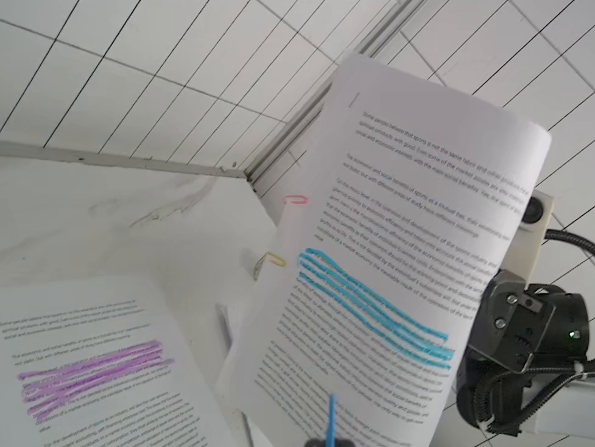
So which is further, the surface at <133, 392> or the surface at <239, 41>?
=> the surface at <239, 41>
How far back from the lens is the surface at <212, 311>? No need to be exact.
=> around 58 centimetres
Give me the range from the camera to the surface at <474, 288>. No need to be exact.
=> around 23 centimetres
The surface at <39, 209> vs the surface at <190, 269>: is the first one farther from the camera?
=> no
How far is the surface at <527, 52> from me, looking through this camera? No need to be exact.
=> around 70 centimetres
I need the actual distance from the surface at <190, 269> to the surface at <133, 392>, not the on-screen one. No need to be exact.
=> around 20 centimetres
